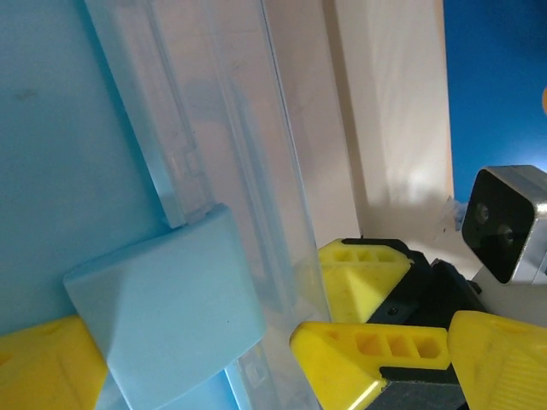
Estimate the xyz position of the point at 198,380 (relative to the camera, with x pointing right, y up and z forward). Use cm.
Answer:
(-2.3, -5.4, 10.1)

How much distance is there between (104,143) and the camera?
3.37 inches

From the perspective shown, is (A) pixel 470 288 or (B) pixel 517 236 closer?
(B) pixel 517 236

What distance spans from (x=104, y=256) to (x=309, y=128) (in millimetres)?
364

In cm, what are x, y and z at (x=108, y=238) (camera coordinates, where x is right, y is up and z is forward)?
(-4.4, -0.9, 8.9)

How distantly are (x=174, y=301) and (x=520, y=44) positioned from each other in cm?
49.9

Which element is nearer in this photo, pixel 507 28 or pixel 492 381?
pixel 492 381

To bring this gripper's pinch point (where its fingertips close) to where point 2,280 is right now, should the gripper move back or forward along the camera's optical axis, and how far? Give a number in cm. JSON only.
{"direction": "back", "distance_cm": 1.7}

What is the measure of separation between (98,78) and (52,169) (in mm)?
25

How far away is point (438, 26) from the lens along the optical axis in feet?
1.444

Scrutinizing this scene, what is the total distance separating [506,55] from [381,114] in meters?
0.173

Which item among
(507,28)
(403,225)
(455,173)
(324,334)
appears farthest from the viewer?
(403,225)

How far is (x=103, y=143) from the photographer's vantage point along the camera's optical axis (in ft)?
0.280

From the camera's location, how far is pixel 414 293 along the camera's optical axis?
190 mm

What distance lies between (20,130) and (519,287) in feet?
0.631

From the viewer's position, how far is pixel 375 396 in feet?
0.406

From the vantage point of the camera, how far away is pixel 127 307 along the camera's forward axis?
0.288 ft

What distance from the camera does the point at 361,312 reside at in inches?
7.45

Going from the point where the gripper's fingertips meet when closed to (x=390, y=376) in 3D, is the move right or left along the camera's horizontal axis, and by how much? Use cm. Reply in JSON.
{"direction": "right", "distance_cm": 4.1}

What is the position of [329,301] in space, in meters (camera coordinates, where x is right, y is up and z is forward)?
(0.030, -0.053, 0.182)

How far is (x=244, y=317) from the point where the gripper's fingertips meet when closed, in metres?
0.019

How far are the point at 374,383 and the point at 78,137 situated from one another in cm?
12.4

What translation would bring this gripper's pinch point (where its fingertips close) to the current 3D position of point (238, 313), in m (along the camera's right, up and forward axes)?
(-0.013, 0.000, 0.013)

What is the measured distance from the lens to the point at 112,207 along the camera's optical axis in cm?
8.8

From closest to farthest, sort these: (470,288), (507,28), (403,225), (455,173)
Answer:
(470,288) < (507,28) < (455,173) < (403,225)

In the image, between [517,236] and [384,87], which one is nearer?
[517,236]

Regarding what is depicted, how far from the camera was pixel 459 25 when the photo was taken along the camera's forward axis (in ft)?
1.401
